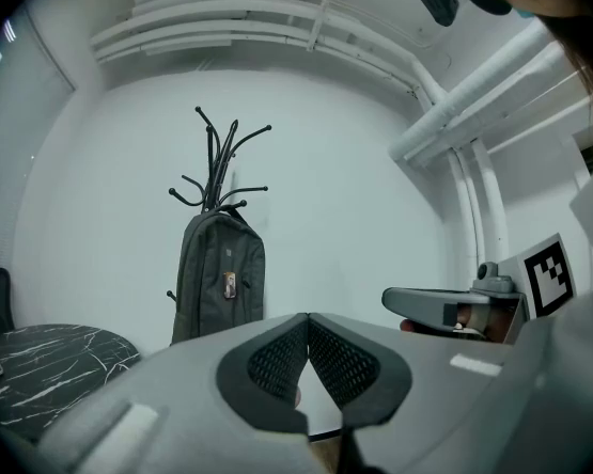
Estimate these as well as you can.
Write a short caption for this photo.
Gripper's view of a white-walled room
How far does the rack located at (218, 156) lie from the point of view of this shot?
53.0 centimetres.
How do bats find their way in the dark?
Many bats make high-pitched calls and listen for the echoes.
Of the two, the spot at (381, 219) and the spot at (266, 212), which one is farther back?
The spot at (381, 219).
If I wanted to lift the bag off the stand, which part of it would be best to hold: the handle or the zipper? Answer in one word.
Handle
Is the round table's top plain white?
No, it's black with white veins.
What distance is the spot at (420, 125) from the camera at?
76.9 centimetres.
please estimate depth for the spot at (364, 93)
116.7 centimetres.
